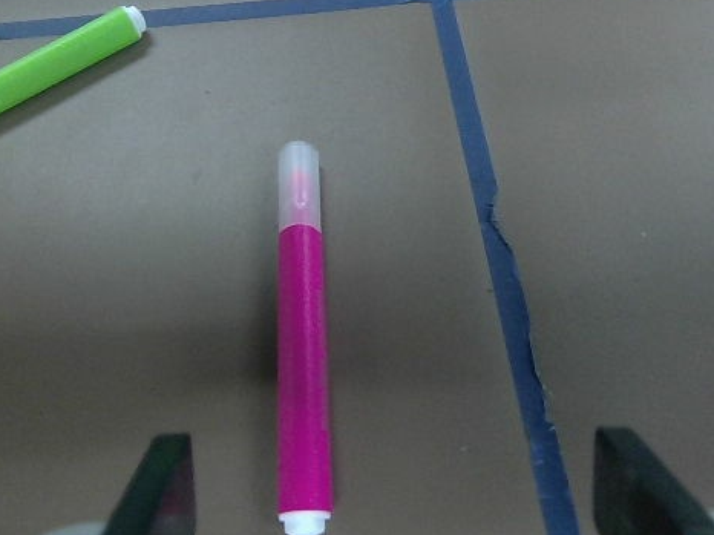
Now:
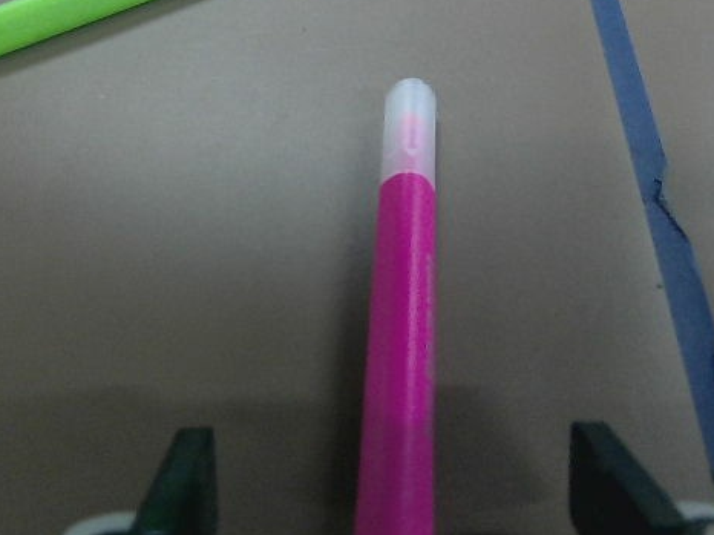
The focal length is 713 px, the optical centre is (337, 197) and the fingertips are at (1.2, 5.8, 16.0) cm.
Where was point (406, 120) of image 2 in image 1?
[295, 178]
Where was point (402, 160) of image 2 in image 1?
[293, 213]
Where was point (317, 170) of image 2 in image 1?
[229, 220]
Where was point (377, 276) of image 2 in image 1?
[281, 310]
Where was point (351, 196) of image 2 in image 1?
[258, 240]
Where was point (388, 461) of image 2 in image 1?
[297, 449]
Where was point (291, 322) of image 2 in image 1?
[220, 349]
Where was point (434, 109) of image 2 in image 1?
[316, 163]
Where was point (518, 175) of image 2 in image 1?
[385, 209]
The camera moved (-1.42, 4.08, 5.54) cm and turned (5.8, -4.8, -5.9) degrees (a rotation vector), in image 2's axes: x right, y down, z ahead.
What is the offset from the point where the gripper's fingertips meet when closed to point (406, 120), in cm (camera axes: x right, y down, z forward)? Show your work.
In image 1: (295, 178)
Lens distortion: small
Corrected for the turn = (295, 178) rotated by (-5.8, 4.8, 5.9) degrees = (353, 249)
Parallax in y = 249 - 120 = 129 px
Pixels from centre = 249 - 197 = 52 px
Depth = (focal length * move down - pixels from centre * move ahead) / parallax = (713 * 4.08 - 52 * 5.54) / 129 = (2909.04 - 288.08) / 129 = 2620.96 / 129 = 20.3 cm
Right of the camera = (x - centre x) * depth / focal length = (406 - 337) * 20.3 / 713 = 2.0 cm
Down from the camera = (y - centre y) * depth / focal length = (120 - 197) * 20.3 / 713 = -2.2 cm
From the fingertips = (right, down, depth) - fingertips = (2.0, -2.2, 20.3) - (1.2, 5.8, 16.0) = (0.8, -8.0, 4.3) cm
Between the fingers? no
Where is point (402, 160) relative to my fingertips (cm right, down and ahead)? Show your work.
In image 1: (293, 213)
Lens distortion: small
Corrected for the turn = (293, 213) rotated by (-5.8, 4.8, 5.9) degrees = (347, 284)
Parallax in y = 284 - 160 = 124 px
Pixels from centre = 284 - 197 = 87 px
Depth = (focal length * move down - pixels from centre * move ahead) / parallax = (713 * 4.08 - 87 * 5.54) / 124 = (2909.04 - 481.98) / 124 = 2427.06 / 124 = 19.6 cm
Right of the camera = (x - centre x) * depth / focal length = (402 - 337) * 19.6 / 713 = 1.8 cm
Down from the camera = (y - centre y) * depth / focal length = (160 - 197) * 19.6 / 713 = -1.0 cm
From the fingertips = (right, down, depth) - fingertips = (1.8, -1.0, 19.6) - (1.2, 5.8, 16.0) = (0.6, -6.8, 3.6) cm
Between the fingers? no
